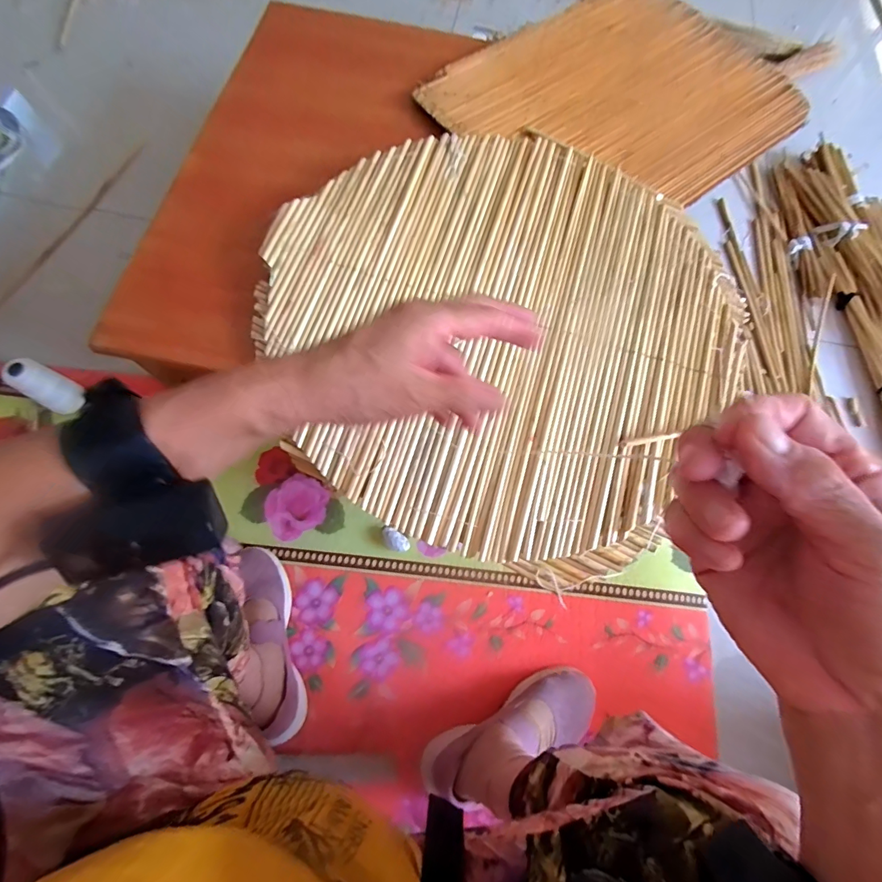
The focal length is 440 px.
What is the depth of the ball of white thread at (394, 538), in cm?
69.6
